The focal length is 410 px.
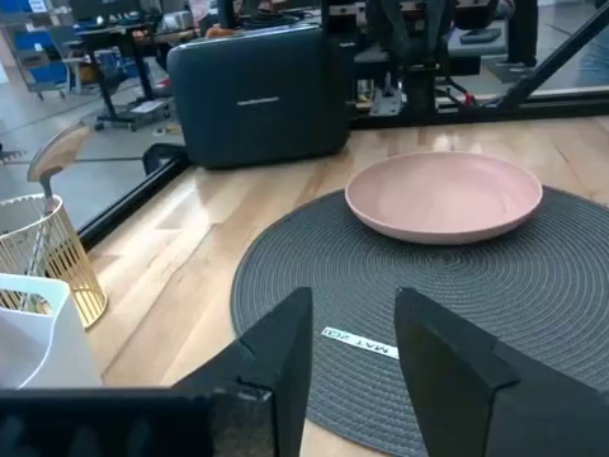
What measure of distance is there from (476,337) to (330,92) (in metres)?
0.536

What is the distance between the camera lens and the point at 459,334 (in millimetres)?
76

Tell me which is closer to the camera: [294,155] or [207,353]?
[207,353]

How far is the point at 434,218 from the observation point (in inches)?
16.07

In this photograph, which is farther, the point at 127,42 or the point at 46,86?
the point at 46,86

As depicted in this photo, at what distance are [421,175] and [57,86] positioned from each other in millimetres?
5336

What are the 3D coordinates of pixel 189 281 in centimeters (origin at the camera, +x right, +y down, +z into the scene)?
(-10.7, 4.9, 38.8)

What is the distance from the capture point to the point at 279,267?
383 mm

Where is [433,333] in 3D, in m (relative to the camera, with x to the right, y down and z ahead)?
(0.025, 0.020, 0.077)

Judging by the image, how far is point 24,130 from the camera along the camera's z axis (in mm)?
4221

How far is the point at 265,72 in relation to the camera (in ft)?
1.793

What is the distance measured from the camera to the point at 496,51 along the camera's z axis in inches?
37.20

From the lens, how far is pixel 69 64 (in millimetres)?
4423

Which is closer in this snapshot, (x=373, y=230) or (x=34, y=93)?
(x=373, y=230)

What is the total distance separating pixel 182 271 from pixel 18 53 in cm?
551.3

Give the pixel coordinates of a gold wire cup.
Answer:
[26, 255]

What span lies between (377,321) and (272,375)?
0.830ft

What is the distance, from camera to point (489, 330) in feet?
0.920
